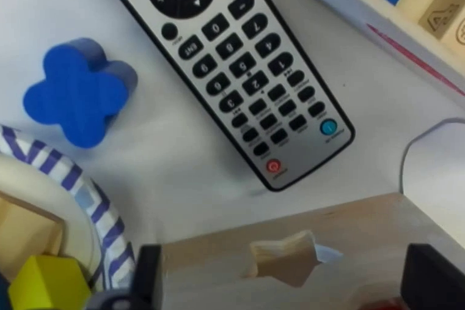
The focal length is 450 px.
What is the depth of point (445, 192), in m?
0.241
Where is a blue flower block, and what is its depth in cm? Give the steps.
Position in the image: (77, 93)
Endpoints: (42, 66), (116, 114)
Apparent span = √((116 − 42)² + (114 − 66)²) = 88 px
Real span ≈ 3.3 cm
Depth = focal length × real span ÷ apparent span = 450 × 3.3 ÷ 88 = 16.9 cm
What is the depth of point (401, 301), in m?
0.177
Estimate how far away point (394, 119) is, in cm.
22.4
